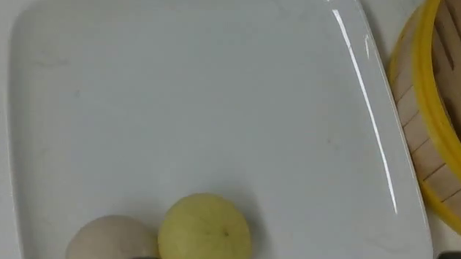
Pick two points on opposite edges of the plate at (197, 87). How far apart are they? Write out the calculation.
Actual span: about 24.2 cm
Edge pixels: (14, 193), (399, 125)
Span in pixels = sqrt((399 - 14)^2 + (193 - 125)^2) = 391 px
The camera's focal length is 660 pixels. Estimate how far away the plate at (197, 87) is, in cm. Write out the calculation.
Distance = focal length * actual span / span in pixels = 660 * 24.2 / 391 = 40.8 cm
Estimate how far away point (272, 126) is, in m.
0.44
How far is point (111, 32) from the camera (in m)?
0.44
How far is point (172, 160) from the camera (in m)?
0.42
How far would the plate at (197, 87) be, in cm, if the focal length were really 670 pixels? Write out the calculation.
Distance = focal length * actual span / span in pixels = 670 * 24.2 / 391 = 41.5 cm
